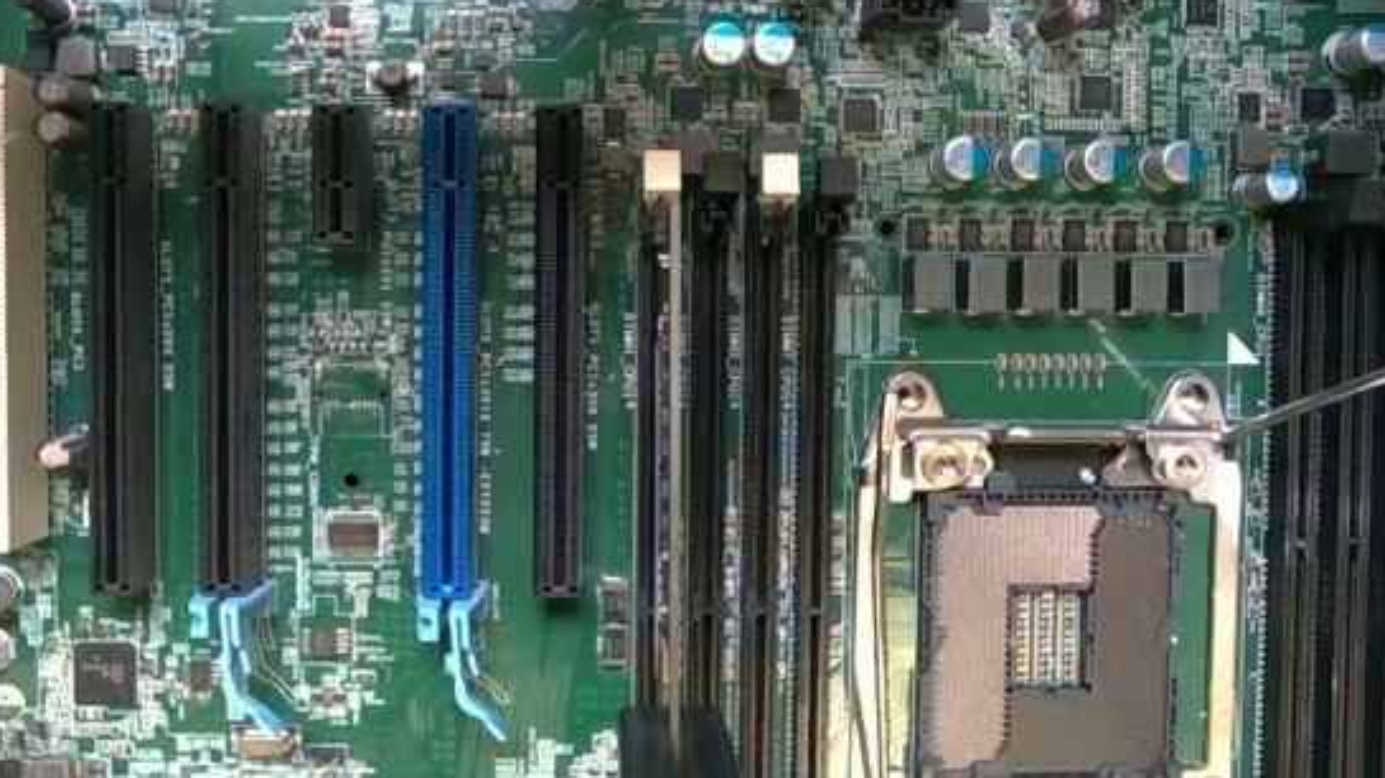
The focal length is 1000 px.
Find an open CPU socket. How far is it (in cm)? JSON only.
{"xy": [1048, 621], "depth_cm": 19.4}
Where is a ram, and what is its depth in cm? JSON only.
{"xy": [679, 507], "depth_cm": 18.7}
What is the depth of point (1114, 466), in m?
0.193
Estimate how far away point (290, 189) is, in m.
0.190
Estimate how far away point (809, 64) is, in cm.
19.2
